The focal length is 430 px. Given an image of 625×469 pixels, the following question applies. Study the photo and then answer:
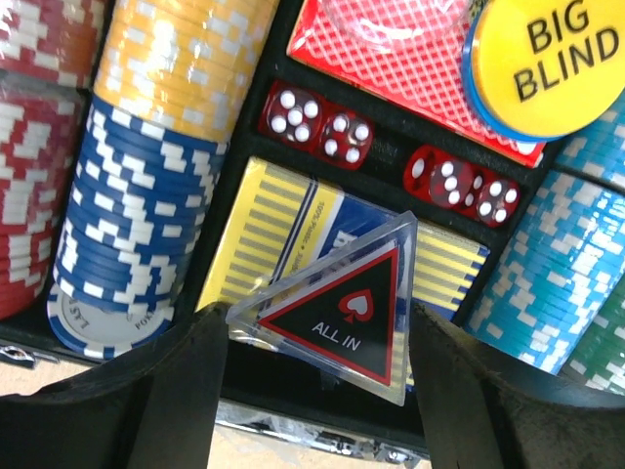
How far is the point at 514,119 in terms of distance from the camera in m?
0.126

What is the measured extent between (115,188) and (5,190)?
0.100 ft

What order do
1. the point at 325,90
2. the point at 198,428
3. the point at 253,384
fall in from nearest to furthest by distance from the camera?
the point at 198,428, the point at 325,90, the point at 253,384

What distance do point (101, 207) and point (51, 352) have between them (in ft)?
0.196

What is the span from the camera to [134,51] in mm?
107

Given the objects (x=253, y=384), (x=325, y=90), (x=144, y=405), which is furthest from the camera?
(x=253, y=384)

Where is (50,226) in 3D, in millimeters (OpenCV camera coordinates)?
(-81, -3, 132)

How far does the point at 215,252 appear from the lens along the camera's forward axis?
0.478 ft

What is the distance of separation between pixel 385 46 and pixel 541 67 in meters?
0.046

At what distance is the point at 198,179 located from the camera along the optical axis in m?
0.123

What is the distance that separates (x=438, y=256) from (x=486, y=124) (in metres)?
0.047

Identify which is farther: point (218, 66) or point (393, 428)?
point (393, 428)

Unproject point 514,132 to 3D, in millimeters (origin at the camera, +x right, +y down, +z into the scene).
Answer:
(63, -32, 131)

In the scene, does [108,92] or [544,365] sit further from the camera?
[544,365]

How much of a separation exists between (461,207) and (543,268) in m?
0.034

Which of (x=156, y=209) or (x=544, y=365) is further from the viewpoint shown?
(x=544, y=365)

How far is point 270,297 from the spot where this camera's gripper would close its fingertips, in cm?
1.8

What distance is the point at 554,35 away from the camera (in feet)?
0.388

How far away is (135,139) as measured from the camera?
11.2 centimetres

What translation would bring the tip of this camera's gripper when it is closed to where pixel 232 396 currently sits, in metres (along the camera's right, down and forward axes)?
(-0.031, 0.030, 0.006)

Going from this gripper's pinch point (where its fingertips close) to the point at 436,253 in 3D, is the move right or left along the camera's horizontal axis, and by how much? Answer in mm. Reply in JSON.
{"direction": "right", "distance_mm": 42}

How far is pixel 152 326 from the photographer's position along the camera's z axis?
5.81 inches

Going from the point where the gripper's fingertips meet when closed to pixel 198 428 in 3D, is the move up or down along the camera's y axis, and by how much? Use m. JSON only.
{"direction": "down", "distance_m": 0.022}

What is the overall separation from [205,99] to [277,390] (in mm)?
104

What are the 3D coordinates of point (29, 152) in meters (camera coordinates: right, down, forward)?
(-0.077, -0.022, 0.116)

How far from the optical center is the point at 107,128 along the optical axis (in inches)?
4.44

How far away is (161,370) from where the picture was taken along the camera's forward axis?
0.278 feet
